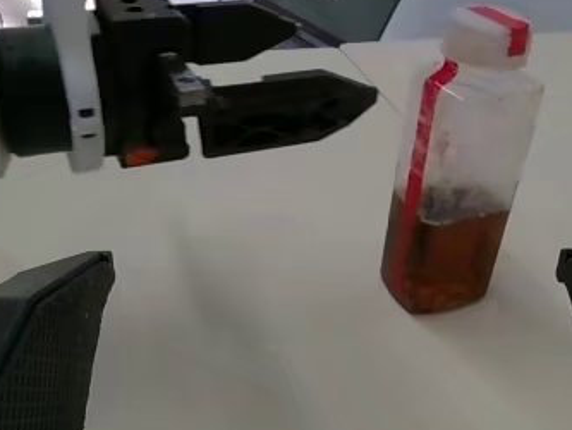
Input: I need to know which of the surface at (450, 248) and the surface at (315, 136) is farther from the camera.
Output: the surface at (450, 248)
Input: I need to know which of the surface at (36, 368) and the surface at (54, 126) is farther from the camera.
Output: the surface at (54, 126)
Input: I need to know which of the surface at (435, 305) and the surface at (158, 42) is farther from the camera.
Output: the surface at (435, 305)
